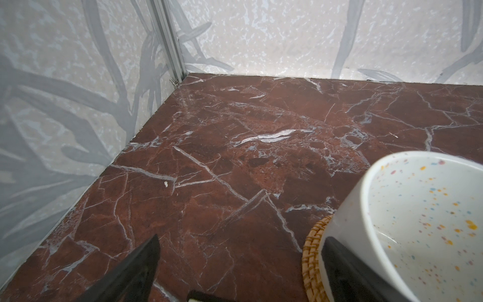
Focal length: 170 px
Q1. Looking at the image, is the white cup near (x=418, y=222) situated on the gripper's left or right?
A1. Right.

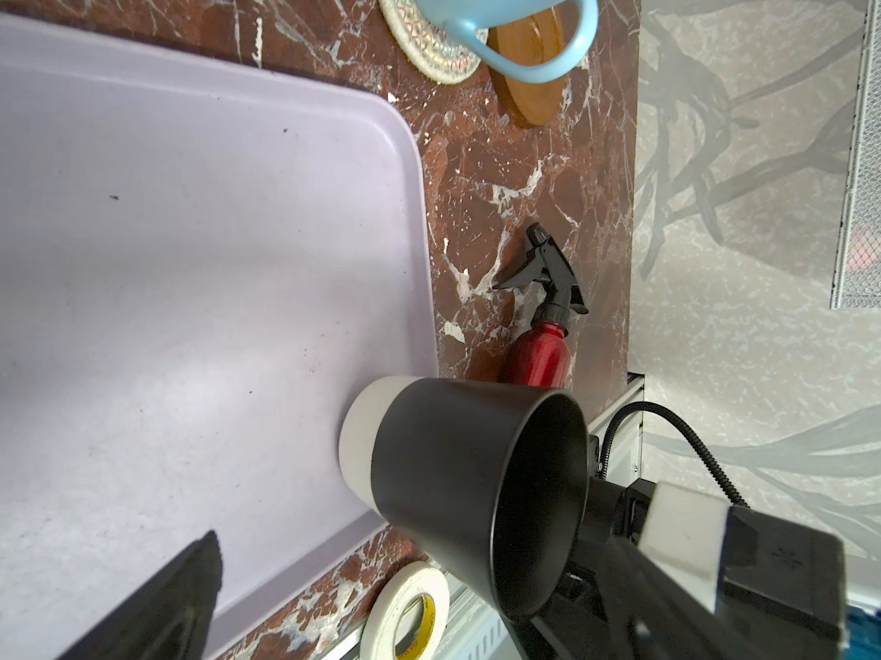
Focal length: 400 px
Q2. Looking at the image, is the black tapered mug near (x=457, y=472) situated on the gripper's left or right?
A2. Right.

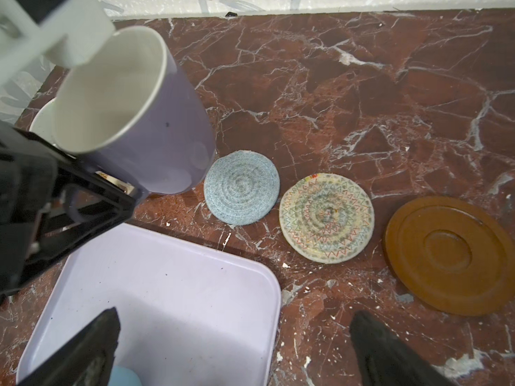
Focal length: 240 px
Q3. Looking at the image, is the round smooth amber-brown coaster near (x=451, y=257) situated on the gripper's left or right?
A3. Right.

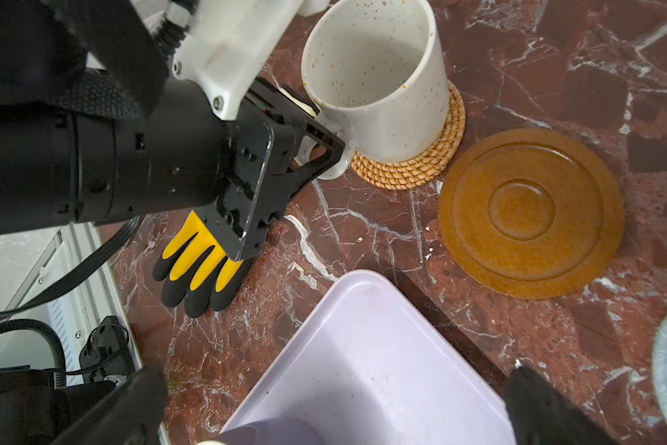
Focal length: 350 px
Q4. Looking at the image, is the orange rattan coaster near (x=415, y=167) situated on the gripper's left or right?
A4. Right.

